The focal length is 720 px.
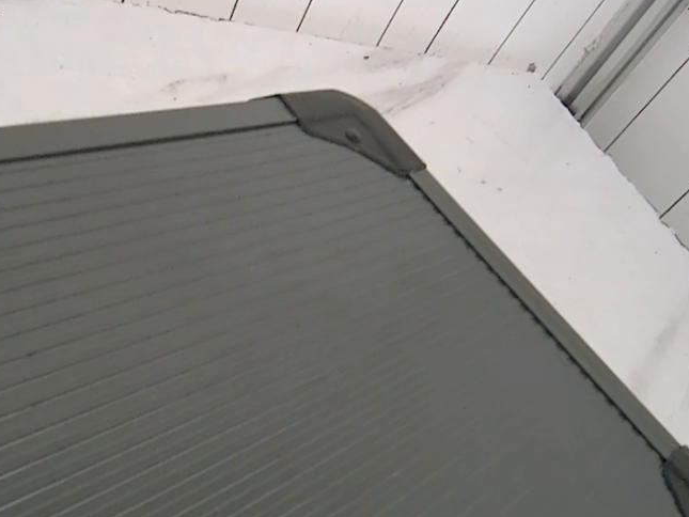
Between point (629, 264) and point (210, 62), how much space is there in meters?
0.310

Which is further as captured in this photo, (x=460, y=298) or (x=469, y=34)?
(x=469, y=34)

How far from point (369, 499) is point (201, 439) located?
4.5cm

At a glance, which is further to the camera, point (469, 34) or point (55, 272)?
point (469, 34)

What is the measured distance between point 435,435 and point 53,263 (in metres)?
0.115

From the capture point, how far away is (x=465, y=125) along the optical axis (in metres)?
0.565

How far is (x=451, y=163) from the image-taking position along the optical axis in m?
0.513

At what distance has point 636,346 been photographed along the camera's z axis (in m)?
0.476

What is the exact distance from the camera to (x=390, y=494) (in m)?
0.182

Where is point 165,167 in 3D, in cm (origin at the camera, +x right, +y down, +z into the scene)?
(-6.5, -3.0, 25.7)

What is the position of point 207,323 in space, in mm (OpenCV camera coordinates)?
(-37, 16, 189)

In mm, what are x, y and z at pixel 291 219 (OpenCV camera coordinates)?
(-20, -12, 262)

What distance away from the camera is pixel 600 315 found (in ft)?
1.565

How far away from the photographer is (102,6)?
0.416 meters

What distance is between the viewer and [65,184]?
0.709 feet

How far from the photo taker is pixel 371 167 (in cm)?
35.4

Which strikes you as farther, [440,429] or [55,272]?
[440,429]

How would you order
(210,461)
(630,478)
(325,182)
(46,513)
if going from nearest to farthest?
(46,513)
(210,461)
(630,478)
(325,182)

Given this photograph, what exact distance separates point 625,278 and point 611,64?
0.280m

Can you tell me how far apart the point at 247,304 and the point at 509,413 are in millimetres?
93

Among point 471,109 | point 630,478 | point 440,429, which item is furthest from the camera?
point 471,109

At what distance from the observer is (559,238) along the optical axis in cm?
51.9

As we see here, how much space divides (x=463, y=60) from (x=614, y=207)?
0.553 feet
